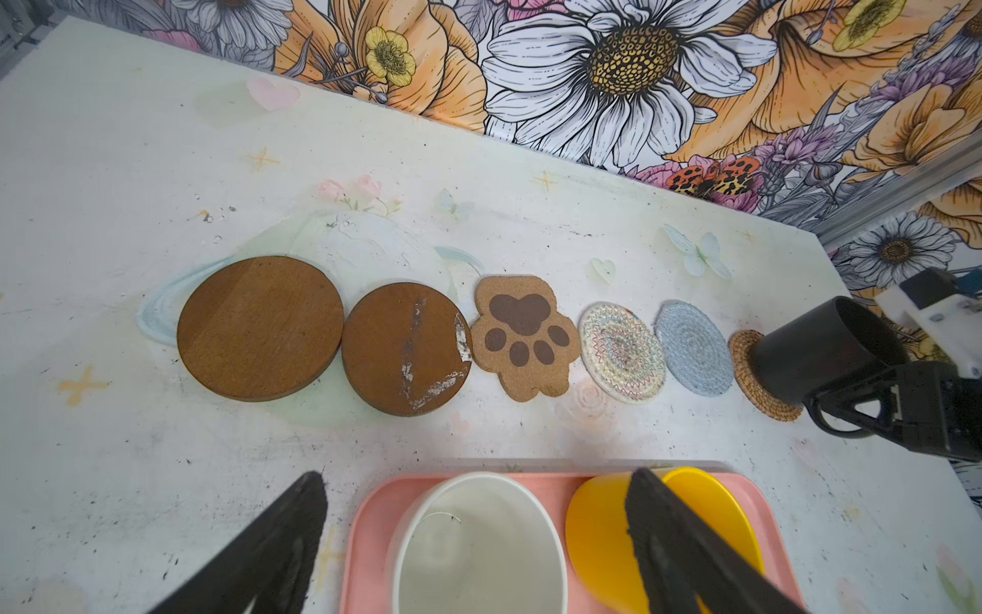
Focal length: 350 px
(1) Is the black cup at a distance of less than 25 inches from the tips of the gripper fingers? (yes/no)
Solution: Yes
(2) The patterned disc seen at 622,348, left or right of the fingertips, and how much? (in inches) Number only. Use signs: + is left.
Solution: -6.2
(3) Along the direction of approach, how far does the patterned disc seen at 622,348 lie ahead of the tips? (in inches) Number only.
Solution: 9.5
